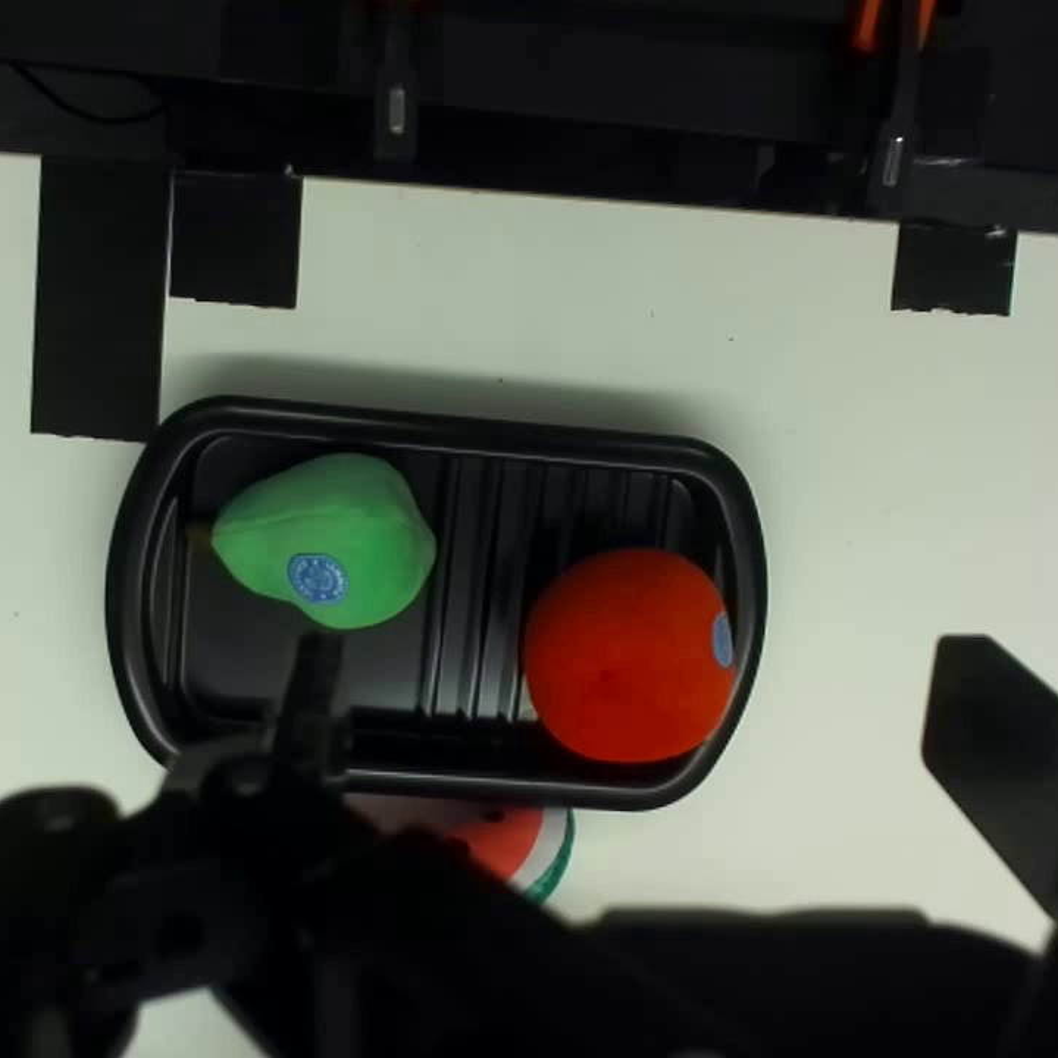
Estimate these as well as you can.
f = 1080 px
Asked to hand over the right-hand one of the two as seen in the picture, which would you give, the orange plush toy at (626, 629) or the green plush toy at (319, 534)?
the orange plush toy

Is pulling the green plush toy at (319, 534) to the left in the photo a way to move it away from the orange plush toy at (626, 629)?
yes

